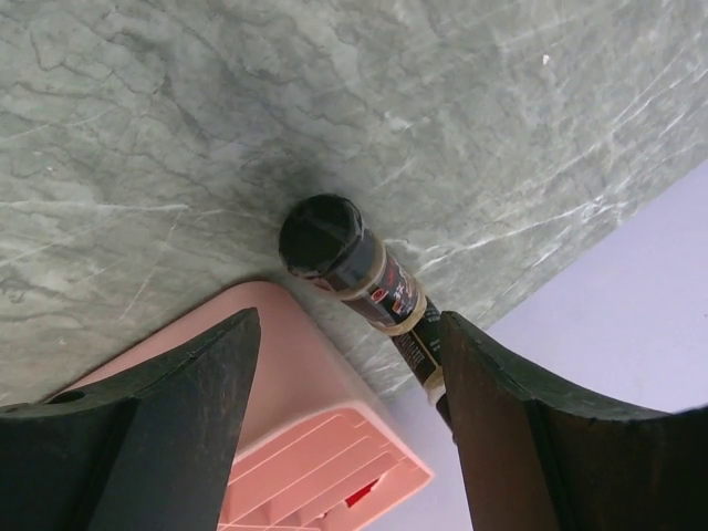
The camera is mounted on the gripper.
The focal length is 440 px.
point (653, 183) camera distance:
15.2 inches
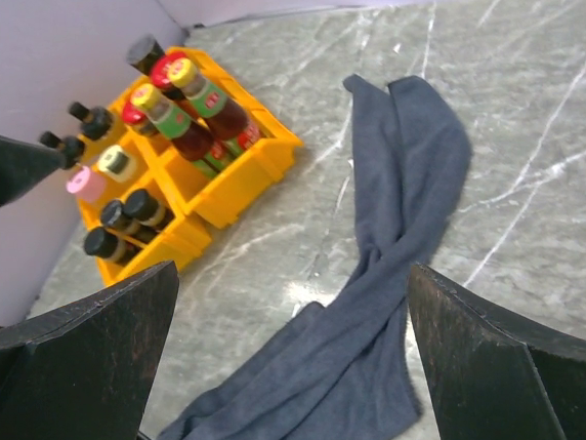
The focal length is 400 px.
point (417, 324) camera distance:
5.2 inches
